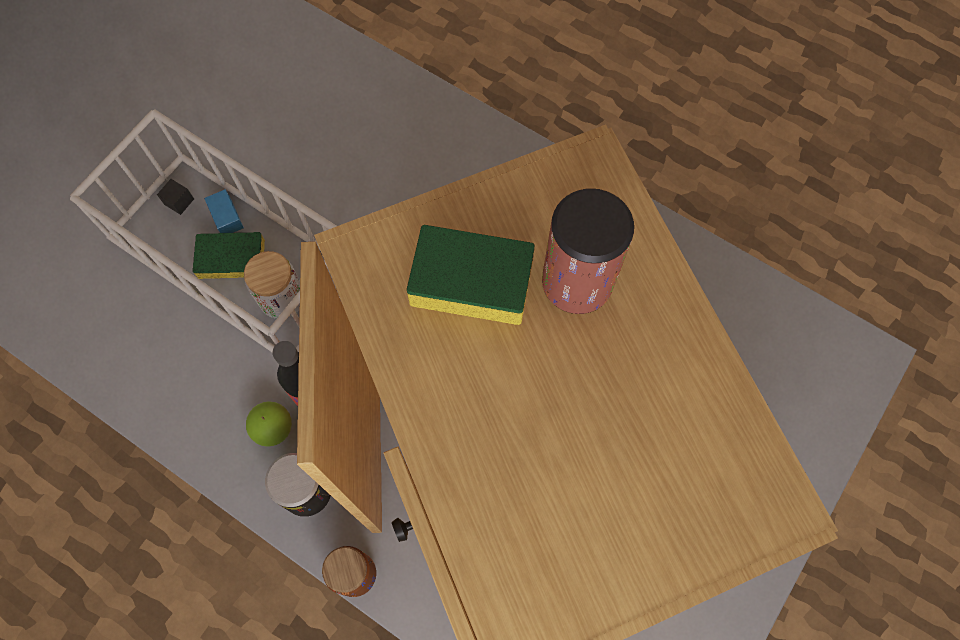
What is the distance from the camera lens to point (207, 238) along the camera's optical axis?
54.06 inches

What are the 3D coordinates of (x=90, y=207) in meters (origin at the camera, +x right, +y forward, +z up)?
(-0.579, 1.263, 0.167)

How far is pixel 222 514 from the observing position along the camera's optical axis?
205.7 cm

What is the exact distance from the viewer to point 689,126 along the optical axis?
2.432 metres

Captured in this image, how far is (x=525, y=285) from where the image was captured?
2.452 feet

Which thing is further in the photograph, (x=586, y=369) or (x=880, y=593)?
(x=880, y=593)

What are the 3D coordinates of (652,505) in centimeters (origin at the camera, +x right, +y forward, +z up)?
(14.6, 71.7, -15.7)

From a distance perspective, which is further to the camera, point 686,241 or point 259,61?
point 259,61

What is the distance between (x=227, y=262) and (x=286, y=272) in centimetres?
15.0

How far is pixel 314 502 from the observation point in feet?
3.882

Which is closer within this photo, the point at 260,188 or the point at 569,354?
the point at 569,354

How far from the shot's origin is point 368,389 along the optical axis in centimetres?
116.2

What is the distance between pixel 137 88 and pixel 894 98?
2.060 meters

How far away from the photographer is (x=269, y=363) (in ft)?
4.361

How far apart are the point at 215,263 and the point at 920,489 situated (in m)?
1.737

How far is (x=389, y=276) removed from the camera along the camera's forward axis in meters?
0.790

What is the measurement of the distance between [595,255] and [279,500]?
0.672m
